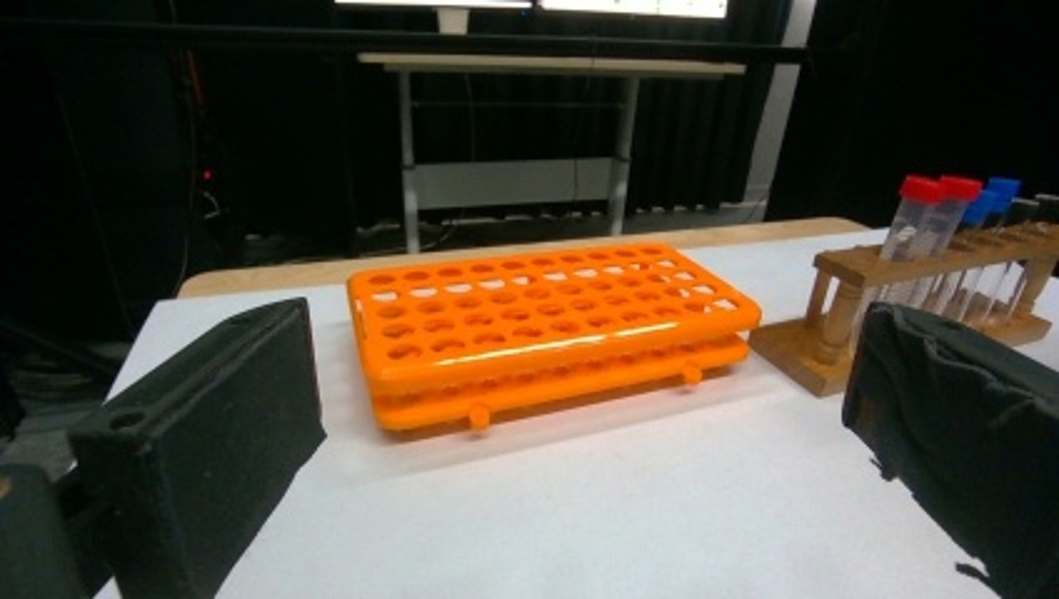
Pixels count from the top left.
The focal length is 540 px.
Before I go further, how long is the orange rack seen at <495, 333>? Answer in a sentence.
I'd guess 9.3 inches.
Where along the depth axis is the blue cap seen at <980, 205>, counting from the camera? Tell me briefly.
Roughly 13.3 inches.
